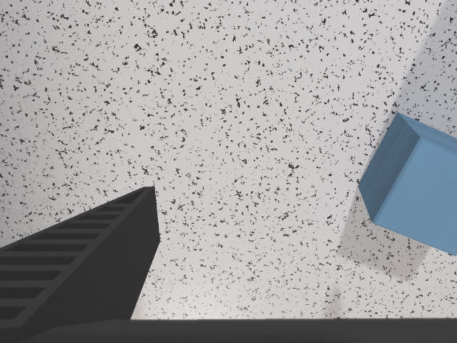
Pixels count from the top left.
> For alignment with the surface at <385, 298>, would you move the gripper left or right?
Right
> I need the approach-axis distance from the fingertips to the block at pixel <425, 183>.
Around 0.064 meters
> does the surface at <279, 173> fall within 0.05 meters of gripper tips
No
> What's the lateral misalignment of the block at pixel <425, 183> relative to the jaws?
0.053 meters right
